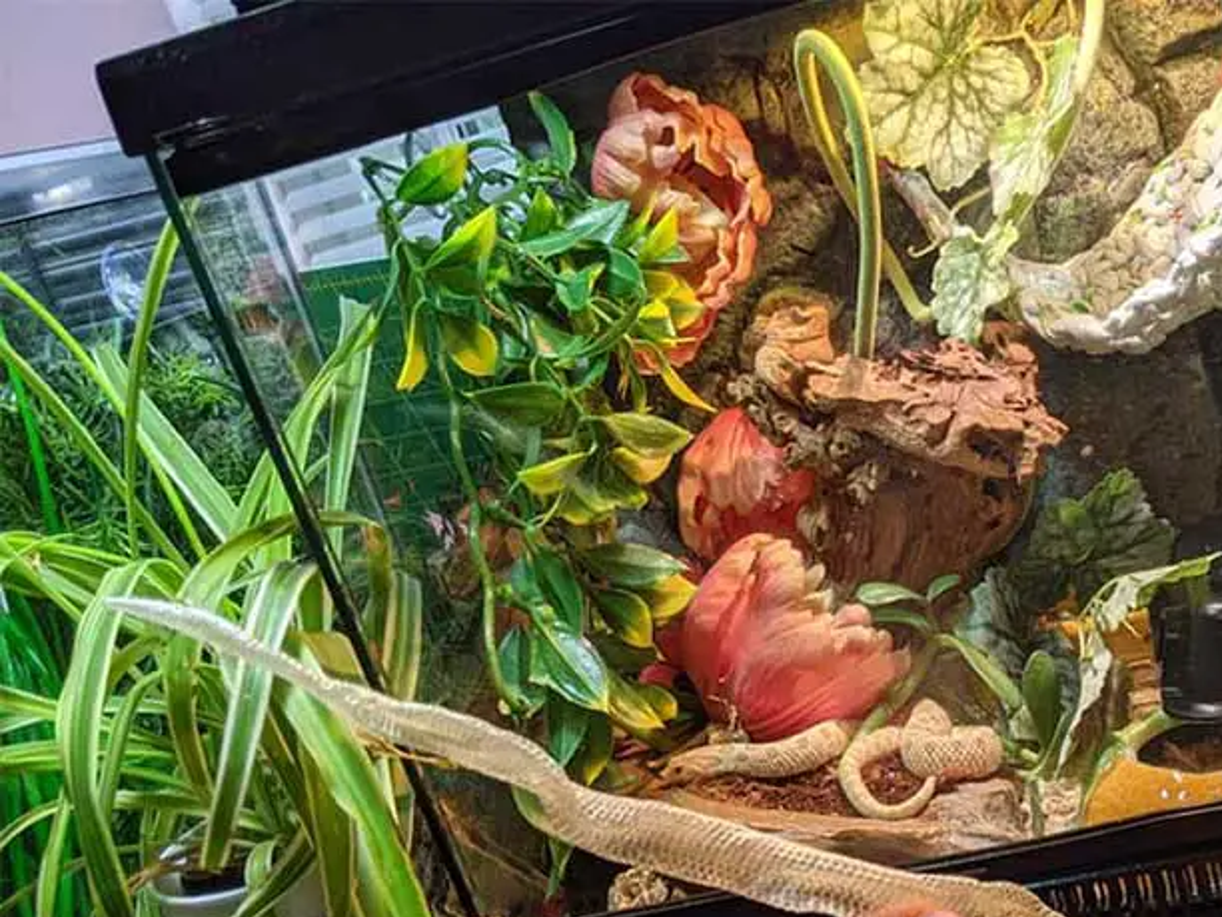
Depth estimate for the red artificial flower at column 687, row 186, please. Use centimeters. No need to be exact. 77 cm
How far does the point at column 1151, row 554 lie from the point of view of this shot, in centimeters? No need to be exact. 77 cm
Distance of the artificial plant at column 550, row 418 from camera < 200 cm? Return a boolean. true
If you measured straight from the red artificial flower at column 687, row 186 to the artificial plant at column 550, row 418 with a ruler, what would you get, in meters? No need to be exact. 0.10 m
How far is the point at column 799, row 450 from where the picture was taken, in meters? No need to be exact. 0.77 m
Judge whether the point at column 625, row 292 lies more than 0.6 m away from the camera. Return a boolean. true
